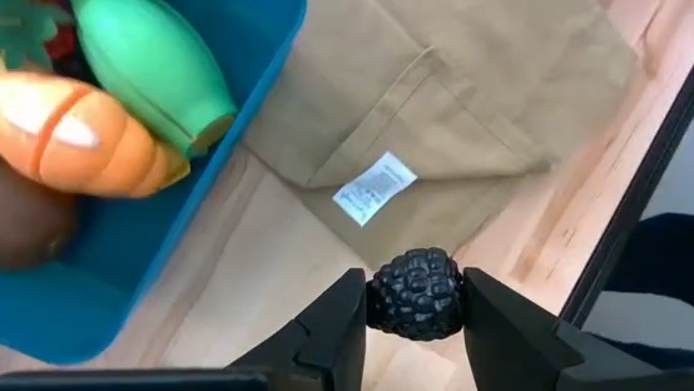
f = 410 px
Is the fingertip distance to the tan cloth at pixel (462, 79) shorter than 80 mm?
nope

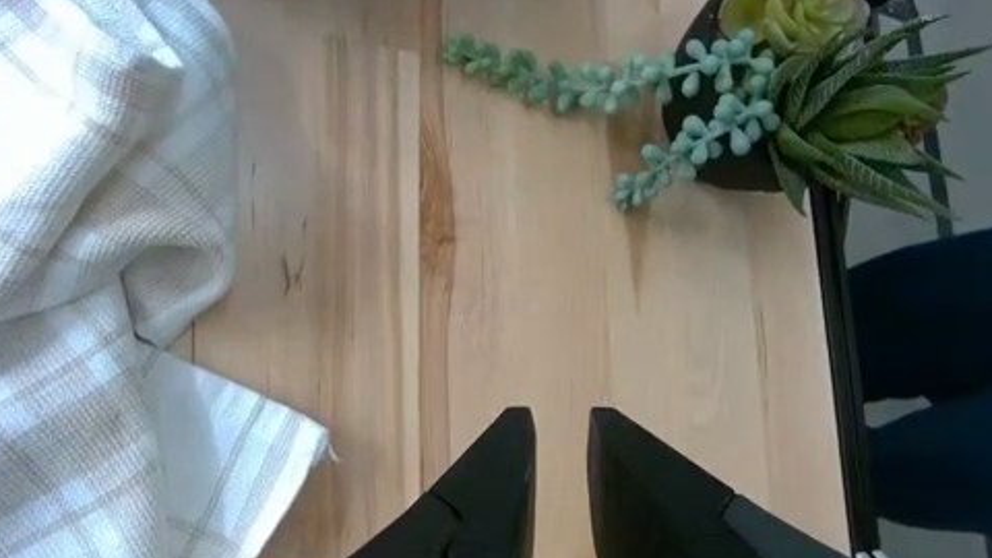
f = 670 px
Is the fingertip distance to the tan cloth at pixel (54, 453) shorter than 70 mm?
nope

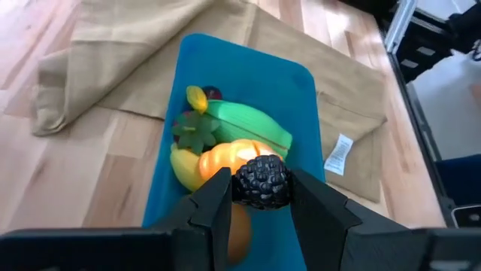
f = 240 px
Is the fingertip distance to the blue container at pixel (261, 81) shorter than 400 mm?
yep

